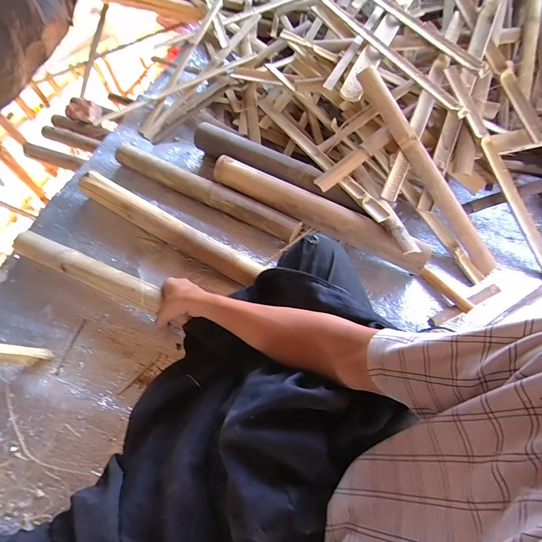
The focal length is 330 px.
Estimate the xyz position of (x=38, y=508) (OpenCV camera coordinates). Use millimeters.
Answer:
(-374, 384, 525)

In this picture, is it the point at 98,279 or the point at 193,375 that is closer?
the point at 193,375

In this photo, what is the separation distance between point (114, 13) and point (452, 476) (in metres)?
2.531

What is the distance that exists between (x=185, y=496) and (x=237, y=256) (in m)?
0.422

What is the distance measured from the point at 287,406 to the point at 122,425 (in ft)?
1.187

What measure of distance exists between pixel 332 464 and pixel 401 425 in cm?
9.7

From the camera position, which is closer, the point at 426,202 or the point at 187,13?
the point at 426,202

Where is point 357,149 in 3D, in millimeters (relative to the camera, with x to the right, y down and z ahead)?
(197, -279, 745)

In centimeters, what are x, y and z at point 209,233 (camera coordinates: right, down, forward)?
(-14.4, -9.0, 77.0)

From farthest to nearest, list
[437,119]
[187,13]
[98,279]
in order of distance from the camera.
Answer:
[187,13]
[437,119]
[98,279]

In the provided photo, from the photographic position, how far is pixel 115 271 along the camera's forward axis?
0.660 m

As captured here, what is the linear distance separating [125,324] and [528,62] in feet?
3.926

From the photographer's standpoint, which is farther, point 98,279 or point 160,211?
point 160,211

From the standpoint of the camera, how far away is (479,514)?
0.256 metres

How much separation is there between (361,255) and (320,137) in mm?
349

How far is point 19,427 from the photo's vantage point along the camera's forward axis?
0.577 metres

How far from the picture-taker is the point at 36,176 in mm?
1384

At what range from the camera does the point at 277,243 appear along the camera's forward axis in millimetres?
759

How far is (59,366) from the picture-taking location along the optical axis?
2.076 ft

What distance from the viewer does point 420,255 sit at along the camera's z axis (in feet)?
2.119

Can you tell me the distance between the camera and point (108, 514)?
424 millimetres

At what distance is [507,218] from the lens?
798 millimetres

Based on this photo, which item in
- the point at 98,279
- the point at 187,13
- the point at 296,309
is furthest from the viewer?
the point at 187,13
